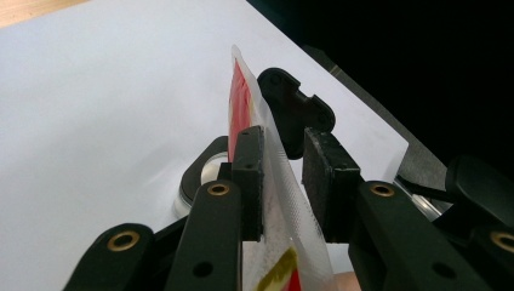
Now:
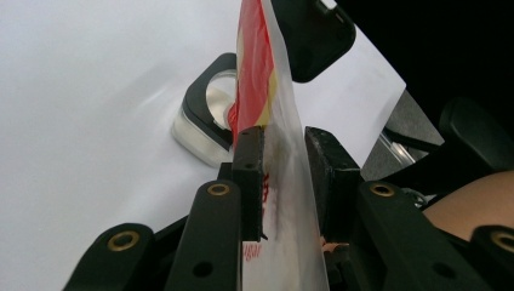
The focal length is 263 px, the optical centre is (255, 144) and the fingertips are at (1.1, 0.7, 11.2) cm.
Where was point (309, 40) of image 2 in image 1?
[295, 124]
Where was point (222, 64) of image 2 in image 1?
[217, 147]
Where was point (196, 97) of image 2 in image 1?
[192, 182]
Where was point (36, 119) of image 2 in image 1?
[48, 205]
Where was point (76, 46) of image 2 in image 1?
[91, 135]
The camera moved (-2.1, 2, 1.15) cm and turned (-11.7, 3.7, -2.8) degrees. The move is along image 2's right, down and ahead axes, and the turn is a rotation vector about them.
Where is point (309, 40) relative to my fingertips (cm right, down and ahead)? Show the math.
Match in image 1: (295, 124)
Lens distortion: small
Without the rotation = (295, 124) rotated by (11.7, -3.7, 2.8) degrees = (281, 70)
Parallax in y = 70 - 40 = 30 px
Pixels from centre = 70 - 144 = -74 px
Depth = (focal length * move down - pixels from centre * move ahead) / parallax = (263 * 2 - (-74) * 1.15) / 30 = (526 - (-85.1)) / 30 = 611.1 / 30 = 20.4 cm
Right of the camera = (x - centre x) * depth / focal length = (309 - 255) * 20.4 / 263 = 4.2 cm
Down from the camera = (y - centre y) * depth / focal length = (40 - 144) * 20.4 / 263 = -8.1 cm
From the fingertips = (right, down, depth) - fingertips = (4.2, -8.1, 20.4) - (1.1, 0.7, 11.2) = (3.1, -8.8, 9.2) cm
Between the fingers? no
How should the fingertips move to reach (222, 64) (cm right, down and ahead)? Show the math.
Match in image 1: (217, 147)
Lens distortion: small
Without the rotation = (217, 147) rotated by (11.7, -3.7, 2.8) degrees = (200, 90)
Parallax in y = 90 - 64 = 26 px
Pixels from centre = 90 - 144 = -54 px
Depth = (focal length * move down - pixels from centre * move ahead) / parallax = (263 * 2 - (-54) * 1.15) / 26 = (526 - (-62.1)) / 26 = 588.1 / 26 = 22.6 cm
Right of the camera = (x - centre x) * depth / focal length = (222 - 255) * 22.6 / 263 = -2.8 cm
Down from the camera = (y - centre y) * depth / focal length = (64 - 144) * 22.6 / 263 = -6.9 cm
From the fingertips = (right, down, depth) - fingertips = (-2.8, -6.9, 22.6) - (1.1, 0.7, 11.2) = (-3.9, -7.6, 11.4) cm
Between the fingers? no
